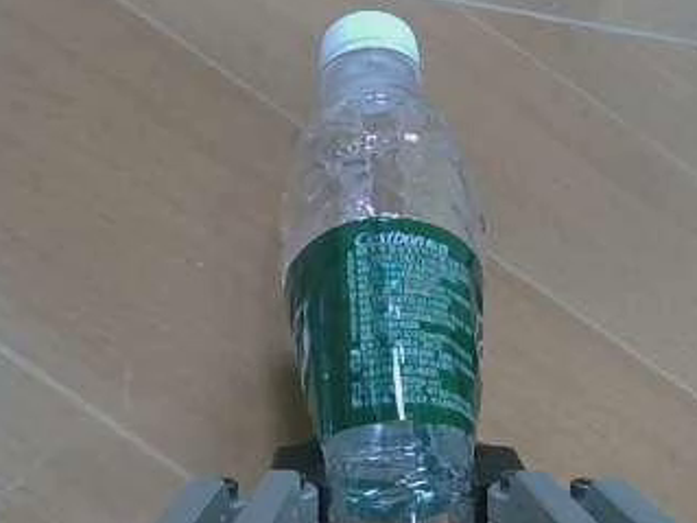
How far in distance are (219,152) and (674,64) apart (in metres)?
0.301

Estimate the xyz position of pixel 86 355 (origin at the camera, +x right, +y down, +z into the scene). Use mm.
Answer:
(-70, 25, 227)

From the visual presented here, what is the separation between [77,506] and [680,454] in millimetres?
204

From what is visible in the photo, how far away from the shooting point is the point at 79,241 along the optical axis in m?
0.247

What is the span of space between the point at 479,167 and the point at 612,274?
0.224 feet

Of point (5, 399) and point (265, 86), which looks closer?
point (5, 399)

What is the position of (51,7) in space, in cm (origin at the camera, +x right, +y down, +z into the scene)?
(-10.4, -8.9, 29.9)

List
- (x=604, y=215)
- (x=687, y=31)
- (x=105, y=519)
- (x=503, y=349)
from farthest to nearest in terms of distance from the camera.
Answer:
(x=687, y=31) → (x=604, y=215) → (x=503, y=349) → (x=105, y=519)

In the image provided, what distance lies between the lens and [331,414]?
18.0cm

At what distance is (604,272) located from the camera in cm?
34.0

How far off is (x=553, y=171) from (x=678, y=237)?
0.212 feet

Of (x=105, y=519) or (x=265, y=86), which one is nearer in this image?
(x=105, y=519)

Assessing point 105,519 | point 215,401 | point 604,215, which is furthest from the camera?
point 604,215

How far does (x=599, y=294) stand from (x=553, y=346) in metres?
0.041

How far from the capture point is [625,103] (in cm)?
42.8

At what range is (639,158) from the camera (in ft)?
1.321

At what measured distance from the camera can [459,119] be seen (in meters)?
0.361

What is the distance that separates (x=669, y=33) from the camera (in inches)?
19.61

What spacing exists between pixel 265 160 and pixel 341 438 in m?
0.143

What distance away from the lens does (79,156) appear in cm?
26.6

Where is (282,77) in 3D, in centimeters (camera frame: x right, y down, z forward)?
(-2.5, -7.0, 32.8)

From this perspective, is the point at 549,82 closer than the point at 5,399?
No

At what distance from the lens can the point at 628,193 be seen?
38.0 centimetres
